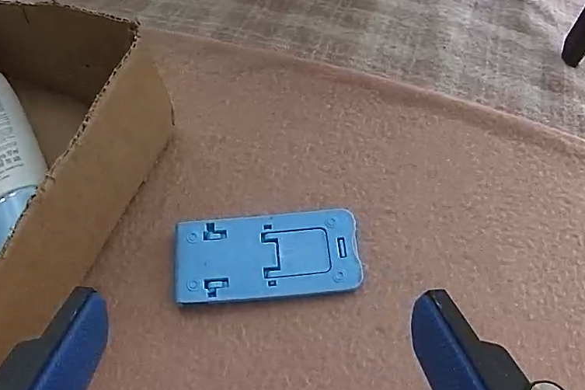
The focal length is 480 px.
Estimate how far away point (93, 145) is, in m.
0.171
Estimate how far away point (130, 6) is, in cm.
30.8
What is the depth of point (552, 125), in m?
0.216
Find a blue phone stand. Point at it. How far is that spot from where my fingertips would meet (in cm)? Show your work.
Where the fingertips would meet: pixel (261, 298), depth ≈ 12.9 cm
Blue phone stand: pixel (267, 256), depth ≈ 19.3 cm
Ahead = object depth - fingertip depth = 19.3 - 12.9 = 6.4 cm
Right of the fingertips ≈ 0.3 cm
Down from the fingertips ≈ 0.0 cm
Distance = √(ahead² + right² + down²) = √(6.4² + 0.3² + 0.0²) = 6.4 cm
